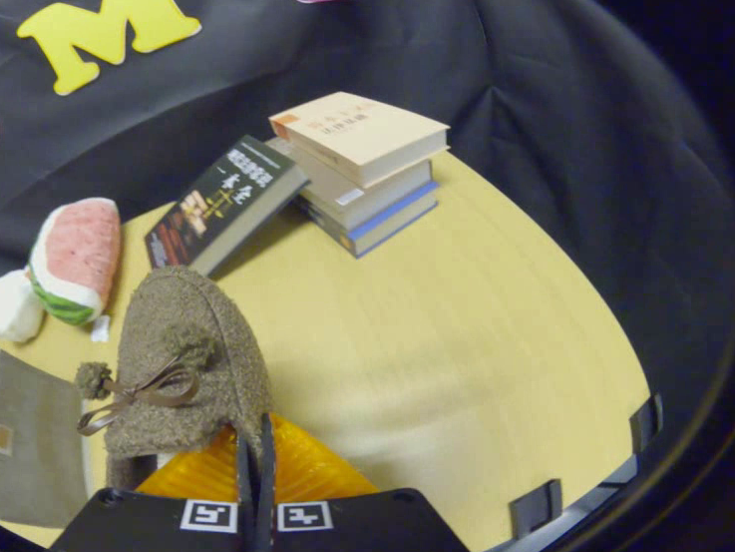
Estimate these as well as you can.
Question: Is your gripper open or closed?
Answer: Closed on a brown fuzzy item

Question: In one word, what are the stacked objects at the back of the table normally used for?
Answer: Reading

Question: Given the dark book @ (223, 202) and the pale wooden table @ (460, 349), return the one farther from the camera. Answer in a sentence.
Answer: The dark book is farther.

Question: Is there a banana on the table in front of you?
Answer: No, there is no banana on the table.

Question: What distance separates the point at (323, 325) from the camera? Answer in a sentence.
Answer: I'd say 0.362 m.

